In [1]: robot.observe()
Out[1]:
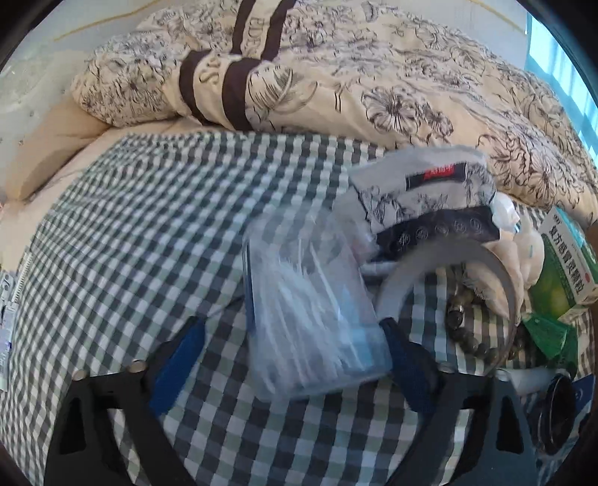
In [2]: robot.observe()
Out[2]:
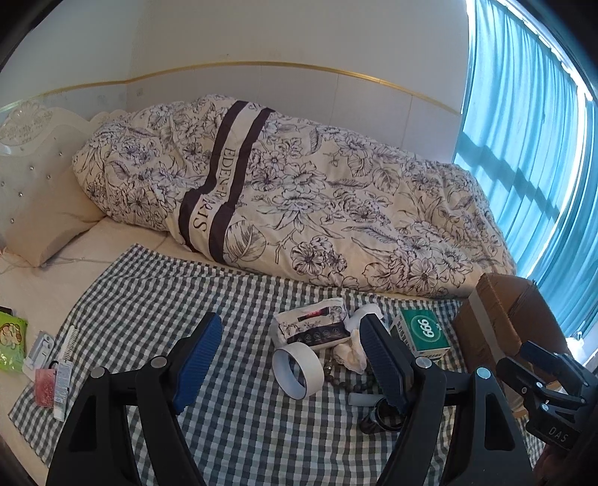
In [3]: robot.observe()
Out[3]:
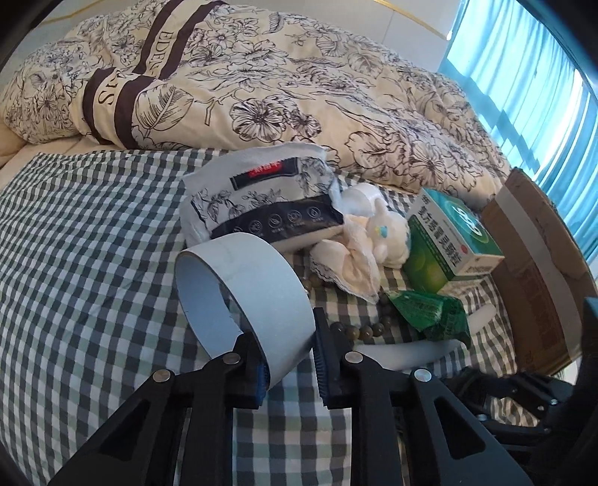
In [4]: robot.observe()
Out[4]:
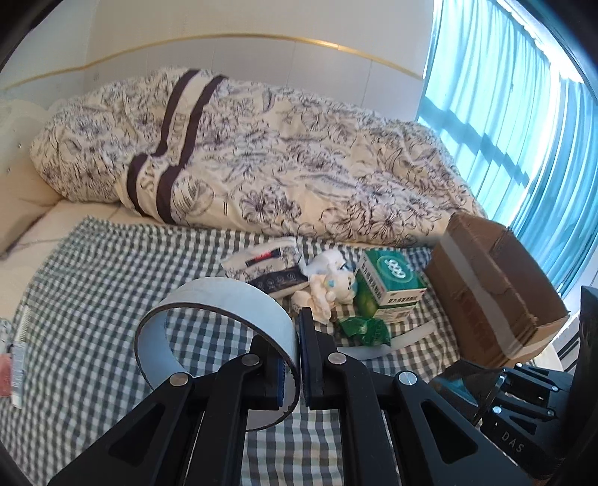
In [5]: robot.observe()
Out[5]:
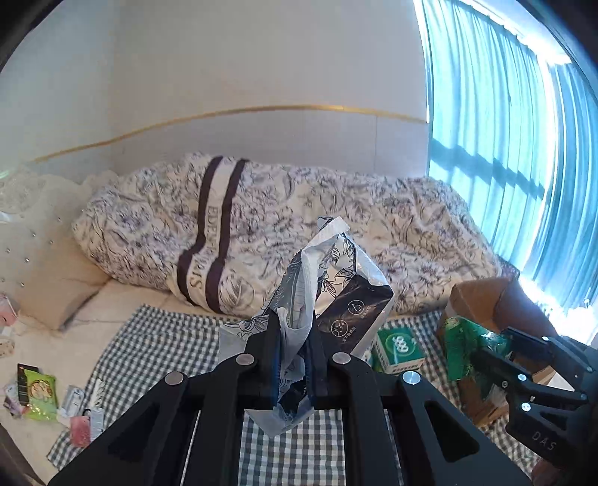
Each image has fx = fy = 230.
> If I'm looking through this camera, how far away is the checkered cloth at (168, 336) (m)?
0.476 metres
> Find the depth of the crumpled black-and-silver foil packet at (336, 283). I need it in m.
0.132 metres
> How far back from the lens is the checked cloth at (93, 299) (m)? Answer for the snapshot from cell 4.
0.266 metres
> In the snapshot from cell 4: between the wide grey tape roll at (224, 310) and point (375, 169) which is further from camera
point (375, 169)
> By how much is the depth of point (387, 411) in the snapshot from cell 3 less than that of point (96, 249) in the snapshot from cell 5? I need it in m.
0.549 metres
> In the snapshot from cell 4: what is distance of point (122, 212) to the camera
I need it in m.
0.466 metres
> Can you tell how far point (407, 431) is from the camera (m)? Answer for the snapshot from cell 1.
0.087 metres
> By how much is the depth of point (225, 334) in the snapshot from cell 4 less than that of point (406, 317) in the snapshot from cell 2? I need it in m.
0.055 metres
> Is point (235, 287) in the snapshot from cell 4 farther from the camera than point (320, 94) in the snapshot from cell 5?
no
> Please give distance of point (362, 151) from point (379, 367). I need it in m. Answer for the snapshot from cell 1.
0.223 metres
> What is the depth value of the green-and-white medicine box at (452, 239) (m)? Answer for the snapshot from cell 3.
0.159 metres
